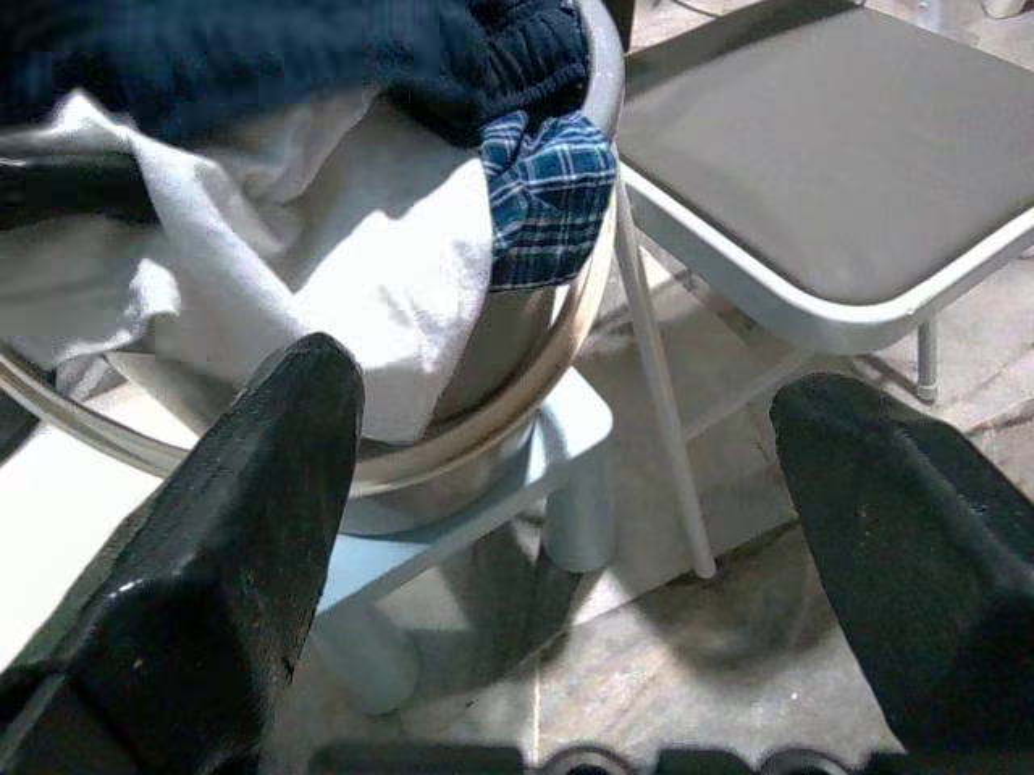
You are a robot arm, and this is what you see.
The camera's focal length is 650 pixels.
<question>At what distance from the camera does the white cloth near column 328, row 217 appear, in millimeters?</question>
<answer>232mm</answer>
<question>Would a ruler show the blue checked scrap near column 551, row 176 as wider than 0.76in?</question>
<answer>yes</answer>
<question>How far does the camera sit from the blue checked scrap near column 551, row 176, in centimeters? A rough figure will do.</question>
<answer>24cm</answer>
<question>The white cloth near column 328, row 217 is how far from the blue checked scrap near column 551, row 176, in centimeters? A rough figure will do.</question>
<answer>8cm</answer>
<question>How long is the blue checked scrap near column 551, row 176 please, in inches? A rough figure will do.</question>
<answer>3in</answer>
